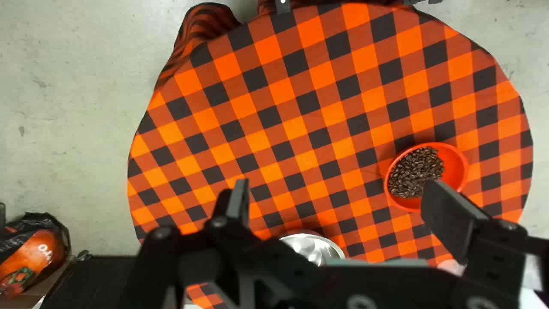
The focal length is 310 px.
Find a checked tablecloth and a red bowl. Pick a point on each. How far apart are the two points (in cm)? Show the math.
Checked tablecloth: at (300, 128), depth ≈ 65.2 cm
Red bowl: at (455, 167), depth ≈ 66.2 cm
Gap across the image ≈ 33.8 cm
Depth gap = 66.2 − 65.2 = 1.0 cm
Distance = √(gap across the image² + depth gap²) = √(33.8² + 1.0²) = 33.8 cm
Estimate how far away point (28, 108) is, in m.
1.378
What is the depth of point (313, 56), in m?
0.585
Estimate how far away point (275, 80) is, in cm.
60.7
